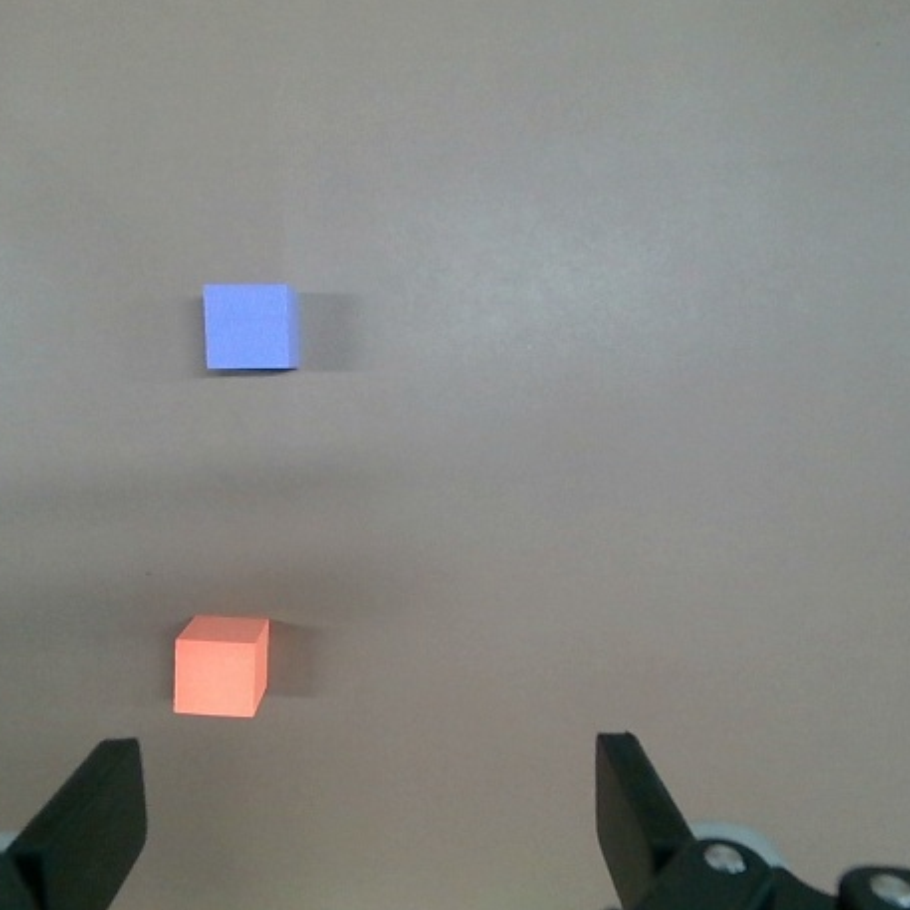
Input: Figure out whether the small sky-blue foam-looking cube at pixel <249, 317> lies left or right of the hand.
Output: Left.
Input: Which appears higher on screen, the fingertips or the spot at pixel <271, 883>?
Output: The fingertips.
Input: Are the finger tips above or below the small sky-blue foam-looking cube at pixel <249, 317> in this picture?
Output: Below.
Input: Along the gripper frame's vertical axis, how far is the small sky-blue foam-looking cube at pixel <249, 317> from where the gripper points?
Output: Up 12.2 cm.
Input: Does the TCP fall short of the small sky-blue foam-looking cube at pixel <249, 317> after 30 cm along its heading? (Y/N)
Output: Y.
